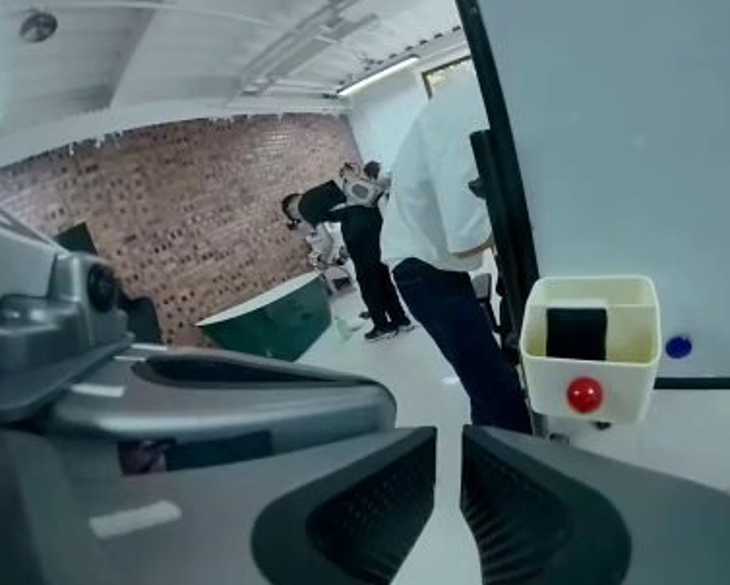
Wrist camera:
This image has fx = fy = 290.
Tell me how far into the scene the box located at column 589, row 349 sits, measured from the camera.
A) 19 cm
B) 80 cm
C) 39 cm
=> A) 19 cm
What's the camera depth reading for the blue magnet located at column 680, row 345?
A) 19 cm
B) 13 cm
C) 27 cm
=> A) 19 cm
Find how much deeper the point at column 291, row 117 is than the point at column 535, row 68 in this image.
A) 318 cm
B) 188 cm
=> A) 318 cm
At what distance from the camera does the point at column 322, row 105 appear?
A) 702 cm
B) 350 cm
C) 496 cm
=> B) 350 cm
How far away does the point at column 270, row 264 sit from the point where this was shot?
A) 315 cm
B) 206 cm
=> A) 315 cm
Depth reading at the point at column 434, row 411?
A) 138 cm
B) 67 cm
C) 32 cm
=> A) 138 cm
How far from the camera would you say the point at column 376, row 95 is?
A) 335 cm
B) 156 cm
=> A) 335 cm
